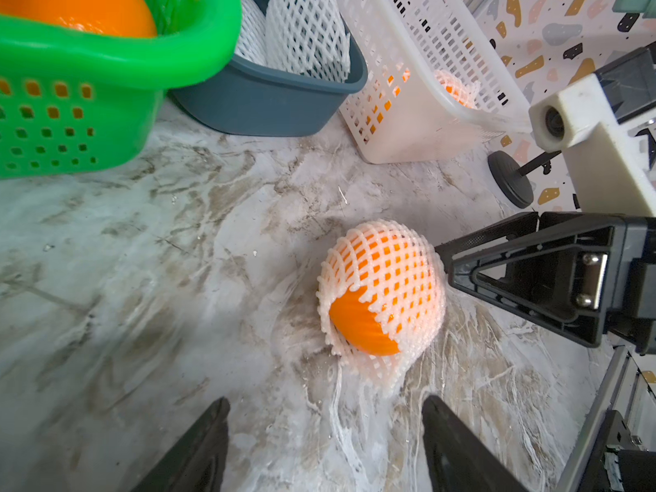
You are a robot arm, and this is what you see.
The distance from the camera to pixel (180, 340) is 5.6 in.
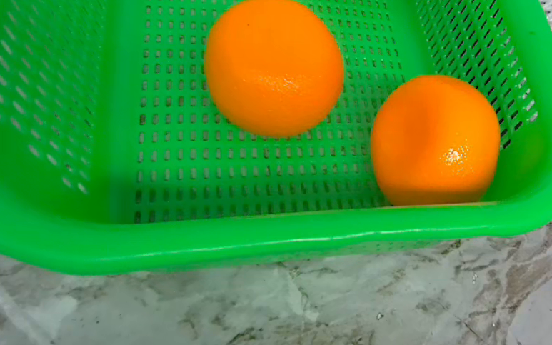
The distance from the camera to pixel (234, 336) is 9.8 in.
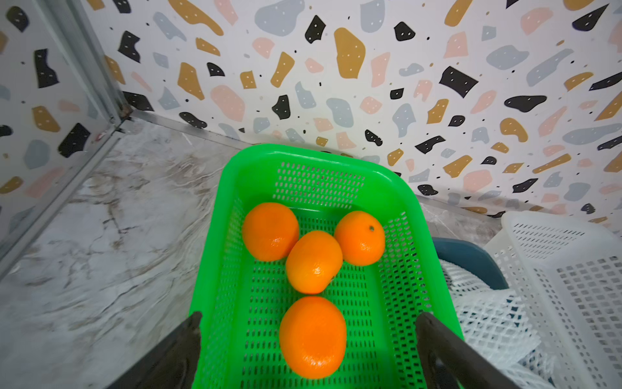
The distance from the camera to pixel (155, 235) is 11.4 in.
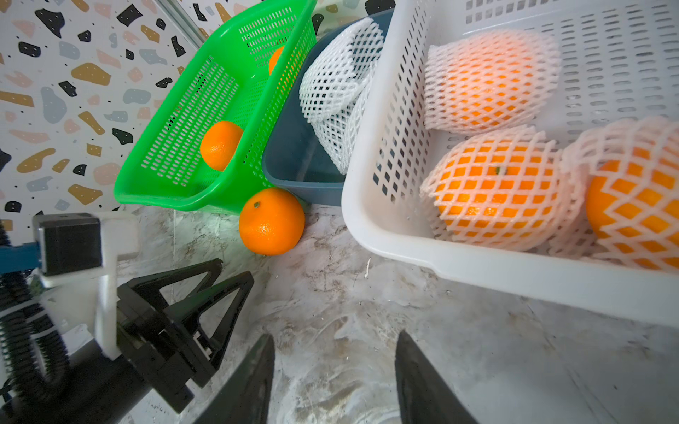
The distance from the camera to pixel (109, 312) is 6.2 in.
